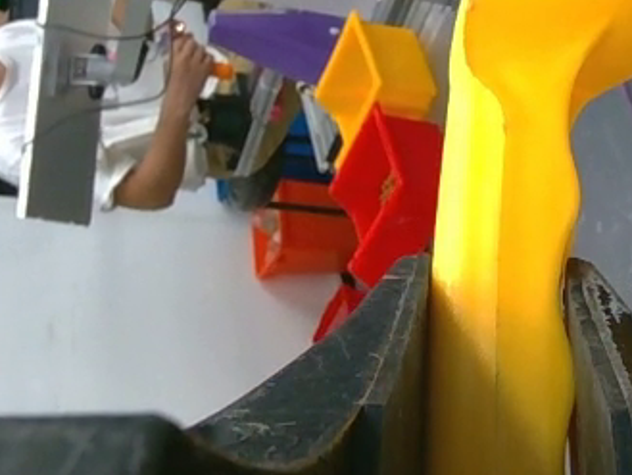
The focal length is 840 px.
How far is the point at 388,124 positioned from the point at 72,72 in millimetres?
628

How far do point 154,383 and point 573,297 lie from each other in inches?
113.92

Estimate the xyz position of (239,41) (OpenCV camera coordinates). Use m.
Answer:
(-0.113, -0.301, 1.317)

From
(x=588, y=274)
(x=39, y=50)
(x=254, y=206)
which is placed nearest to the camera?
(x=588, y=274)

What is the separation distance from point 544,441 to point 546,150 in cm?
4.6

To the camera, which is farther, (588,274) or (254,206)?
(254,206)

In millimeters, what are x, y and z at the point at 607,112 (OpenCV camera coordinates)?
(232, -99, 635)

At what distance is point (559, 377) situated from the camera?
115 millimetres

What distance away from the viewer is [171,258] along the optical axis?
3.27 meters

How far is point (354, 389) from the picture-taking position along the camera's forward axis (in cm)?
9.0

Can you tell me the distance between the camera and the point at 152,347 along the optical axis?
3.01 meters

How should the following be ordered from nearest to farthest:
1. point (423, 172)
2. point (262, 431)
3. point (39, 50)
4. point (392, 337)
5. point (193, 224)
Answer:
1. point (262, 431)
2. point (392, 337)
3. point (423, 172)
4. point (39, 50)
5. point (193, 224)

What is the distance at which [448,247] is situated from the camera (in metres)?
0.13

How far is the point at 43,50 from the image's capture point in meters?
1.28

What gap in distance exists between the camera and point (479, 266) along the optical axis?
124 millimetres

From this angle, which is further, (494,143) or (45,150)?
(45,150)

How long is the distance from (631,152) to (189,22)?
1.14m

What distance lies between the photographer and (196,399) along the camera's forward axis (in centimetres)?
293.3

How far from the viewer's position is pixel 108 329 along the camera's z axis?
2999 mm

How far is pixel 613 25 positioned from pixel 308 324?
3122mm

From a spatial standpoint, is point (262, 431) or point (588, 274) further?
point (588, 274)

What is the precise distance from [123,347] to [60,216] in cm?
167.8

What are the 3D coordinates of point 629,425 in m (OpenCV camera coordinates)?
(0.028, 0.017, 0.073)
